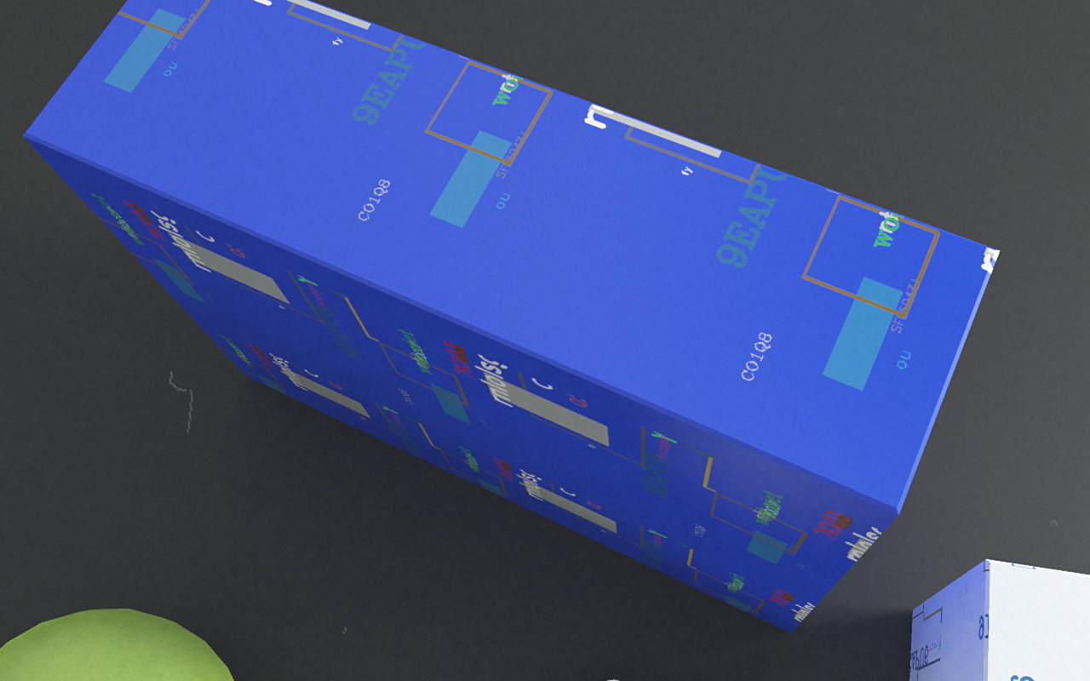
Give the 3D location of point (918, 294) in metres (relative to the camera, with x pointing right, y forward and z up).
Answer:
(0.073, 0.209, 0.009)

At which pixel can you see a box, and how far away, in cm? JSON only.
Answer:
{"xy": [528, 285], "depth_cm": 21.7}

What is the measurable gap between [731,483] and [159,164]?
0.465 ft

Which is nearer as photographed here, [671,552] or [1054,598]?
[1054,598]

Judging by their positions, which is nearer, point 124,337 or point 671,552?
point 671,552

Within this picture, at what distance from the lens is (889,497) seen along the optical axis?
194 mm

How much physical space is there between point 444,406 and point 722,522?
79 millimetres

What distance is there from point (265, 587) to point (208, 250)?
141 mm

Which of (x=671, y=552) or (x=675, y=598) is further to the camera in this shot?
(x=675, y=598)

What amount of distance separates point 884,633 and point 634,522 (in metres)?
0.10

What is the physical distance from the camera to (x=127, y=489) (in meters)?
0.37

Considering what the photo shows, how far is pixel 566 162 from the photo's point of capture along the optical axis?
0.23 meters

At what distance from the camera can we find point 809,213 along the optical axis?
21.8 centimetres

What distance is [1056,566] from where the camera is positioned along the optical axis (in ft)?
1.09

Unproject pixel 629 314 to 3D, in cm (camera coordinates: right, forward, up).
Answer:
(1.7, 21.2, 0.5)

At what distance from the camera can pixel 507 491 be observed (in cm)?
34.4

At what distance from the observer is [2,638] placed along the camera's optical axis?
352 mm

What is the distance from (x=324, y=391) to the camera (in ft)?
1.11
